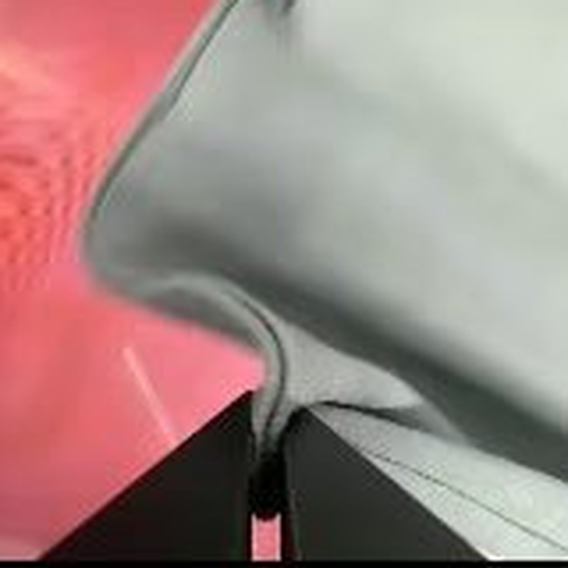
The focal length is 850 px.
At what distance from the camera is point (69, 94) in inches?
9.02

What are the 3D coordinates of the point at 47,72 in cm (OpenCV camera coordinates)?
(-6.3, -5.6, 22.4)

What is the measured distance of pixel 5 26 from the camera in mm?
215

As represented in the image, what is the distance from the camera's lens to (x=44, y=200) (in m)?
0.239

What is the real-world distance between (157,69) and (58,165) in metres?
0.039

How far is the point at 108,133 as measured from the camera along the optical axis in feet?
0.781

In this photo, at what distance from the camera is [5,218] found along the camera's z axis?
23.7cm

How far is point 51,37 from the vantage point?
221 millimetres

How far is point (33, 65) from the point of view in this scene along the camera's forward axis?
222 millimetres

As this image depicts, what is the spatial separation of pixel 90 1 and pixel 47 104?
0.097 ft

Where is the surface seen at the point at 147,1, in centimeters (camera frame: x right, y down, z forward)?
(-3.6, -7.5, 22.5)

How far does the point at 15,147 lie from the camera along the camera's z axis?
230 millimetres

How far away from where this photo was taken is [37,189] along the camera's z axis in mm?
237

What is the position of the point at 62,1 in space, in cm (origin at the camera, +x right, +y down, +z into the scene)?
(-5.7, -7.3, 21.8)
